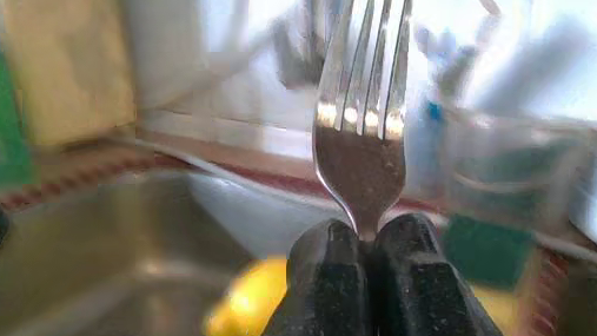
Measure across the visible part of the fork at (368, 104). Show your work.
Physical size: about 2.3 cm
Endpoints: (317, 102), (404, 106)
Size in the image = sqrt((404 - 317)^2 + (106 - 102)^2) = 87 px
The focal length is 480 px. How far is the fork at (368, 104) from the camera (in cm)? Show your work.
Distance from the camera = focal length * physical size / size in the image = 480 * 2.3 / 87 = 12.7 cm
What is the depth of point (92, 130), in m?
0.578
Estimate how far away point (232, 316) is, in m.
0.424
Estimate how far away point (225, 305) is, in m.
0.429
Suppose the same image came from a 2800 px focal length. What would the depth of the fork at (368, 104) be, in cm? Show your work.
Distance from the camera = focal length * physical size / size in the image = 2800 * 2.3 / 87 = 74.0 cm
